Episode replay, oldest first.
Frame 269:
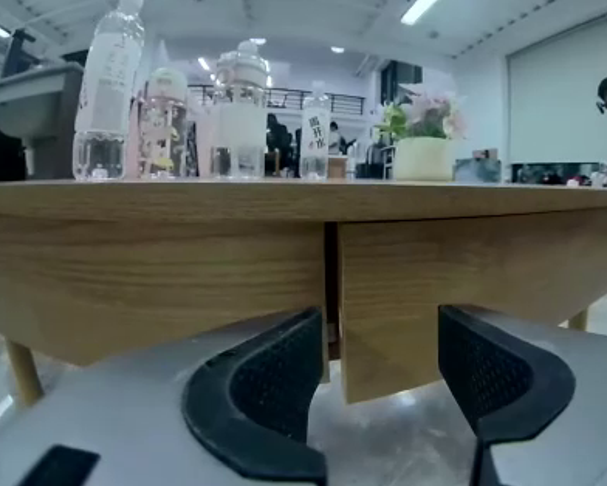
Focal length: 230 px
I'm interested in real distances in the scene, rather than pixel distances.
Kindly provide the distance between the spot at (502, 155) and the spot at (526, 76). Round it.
1.3 meters

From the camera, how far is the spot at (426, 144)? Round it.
0.3 meters

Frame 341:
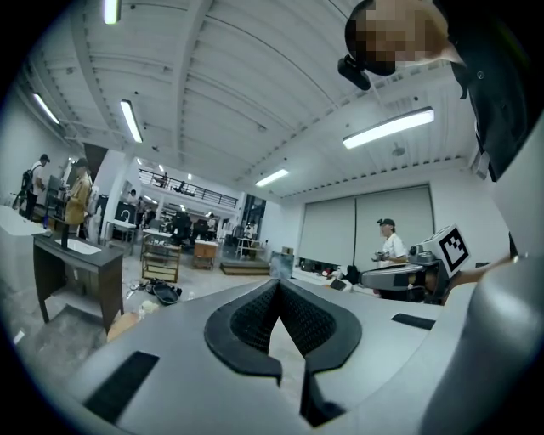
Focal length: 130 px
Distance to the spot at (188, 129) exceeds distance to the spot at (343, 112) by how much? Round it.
0.7 meters

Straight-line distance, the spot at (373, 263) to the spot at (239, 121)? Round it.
3.9 meters

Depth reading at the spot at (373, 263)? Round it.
2.4 meters

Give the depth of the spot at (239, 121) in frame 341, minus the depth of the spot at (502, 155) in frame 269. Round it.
-0.7 meters

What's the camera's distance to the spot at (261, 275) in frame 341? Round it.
3.8 meters

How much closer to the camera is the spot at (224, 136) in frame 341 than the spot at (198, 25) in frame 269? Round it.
0.5 meters

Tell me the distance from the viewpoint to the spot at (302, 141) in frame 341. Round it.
1.9 meters

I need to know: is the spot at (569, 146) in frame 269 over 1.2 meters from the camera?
Yes

